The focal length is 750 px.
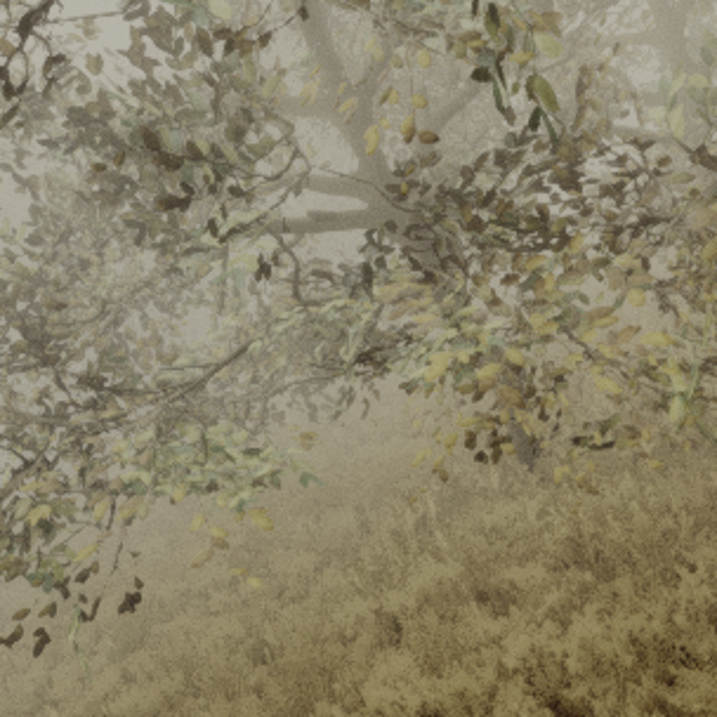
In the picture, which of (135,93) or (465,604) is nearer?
(135,93)

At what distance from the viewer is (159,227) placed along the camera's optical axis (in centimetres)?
730

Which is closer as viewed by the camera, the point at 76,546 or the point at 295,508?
the point at 295,508

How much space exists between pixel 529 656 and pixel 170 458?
3624 millimetres

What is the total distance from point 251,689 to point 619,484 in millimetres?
4650

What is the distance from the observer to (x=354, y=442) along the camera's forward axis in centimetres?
1709

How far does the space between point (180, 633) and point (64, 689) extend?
209cm

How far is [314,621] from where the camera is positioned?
27.5 feet

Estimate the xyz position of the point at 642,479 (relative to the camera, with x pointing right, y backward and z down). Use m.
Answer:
(2.98, -7.98, 1.32)

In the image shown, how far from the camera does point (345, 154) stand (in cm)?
2917

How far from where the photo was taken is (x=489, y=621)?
687 cm

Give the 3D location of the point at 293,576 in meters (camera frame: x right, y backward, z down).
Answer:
(-0.90, -10.02, 2.99)

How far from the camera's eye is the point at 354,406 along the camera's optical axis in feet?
66.5

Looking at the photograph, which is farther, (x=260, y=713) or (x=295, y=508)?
(x=295, y=508)

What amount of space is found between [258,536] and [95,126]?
7704mm

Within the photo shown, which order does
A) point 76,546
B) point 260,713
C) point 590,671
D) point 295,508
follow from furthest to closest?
point 76,546, point 295,508, point 260,713, point 590,671

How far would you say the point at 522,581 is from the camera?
290 inches

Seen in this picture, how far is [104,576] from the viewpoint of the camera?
1406 cm

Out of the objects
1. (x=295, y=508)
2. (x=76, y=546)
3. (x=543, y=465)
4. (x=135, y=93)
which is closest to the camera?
(x=135, y=93)

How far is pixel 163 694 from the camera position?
814cm

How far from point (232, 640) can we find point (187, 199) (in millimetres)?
5967

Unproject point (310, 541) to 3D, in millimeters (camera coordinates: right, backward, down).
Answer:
(-789, -11795, 2946)

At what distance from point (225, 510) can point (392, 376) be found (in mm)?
7969
